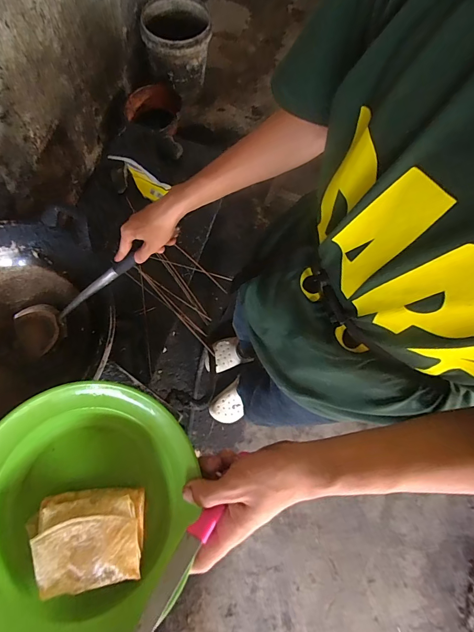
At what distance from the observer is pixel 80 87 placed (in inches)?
49.14

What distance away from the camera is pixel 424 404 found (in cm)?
44.9

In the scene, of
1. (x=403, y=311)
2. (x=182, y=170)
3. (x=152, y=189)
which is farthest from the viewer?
(x=182, y=170)

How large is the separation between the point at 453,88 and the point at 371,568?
1685 mm

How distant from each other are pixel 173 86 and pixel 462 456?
6.706 feet

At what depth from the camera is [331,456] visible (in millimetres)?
357

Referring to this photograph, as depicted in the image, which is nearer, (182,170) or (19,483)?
(19,483)

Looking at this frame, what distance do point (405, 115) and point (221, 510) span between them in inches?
13.74

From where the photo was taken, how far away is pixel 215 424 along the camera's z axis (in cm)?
145.3

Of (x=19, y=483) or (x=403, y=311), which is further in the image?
(x=19, y=483)

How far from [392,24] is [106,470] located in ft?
1.455

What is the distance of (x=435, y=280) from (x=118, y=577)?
354mm

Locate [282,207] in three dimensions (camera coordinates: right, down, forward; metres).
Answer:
(0.208, -0.556, 1.655)

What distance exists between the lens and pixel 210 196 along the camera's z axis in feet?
1.510

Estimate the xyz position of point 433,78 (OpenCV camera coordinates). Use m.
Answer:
(0.109, -0.136, 0.188)

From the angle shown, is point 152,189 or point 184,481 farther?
point 152,189

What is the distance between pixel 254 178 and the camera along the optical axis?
0.450m

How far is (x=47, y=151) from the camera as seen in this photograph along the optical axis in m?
1.188

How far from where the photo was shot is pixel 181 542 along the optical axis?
0.327 meters

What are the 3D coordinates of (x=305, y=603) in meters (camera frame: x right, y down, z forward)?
(0.209, 0.956, 1.398)

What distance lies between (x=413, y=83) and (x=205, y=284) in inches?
52.77

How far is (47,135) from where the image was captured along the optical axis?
1.145 meters

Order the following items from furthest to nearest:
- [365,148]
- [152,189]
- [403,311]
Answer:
[152,189]
[403,311]
[365,148]
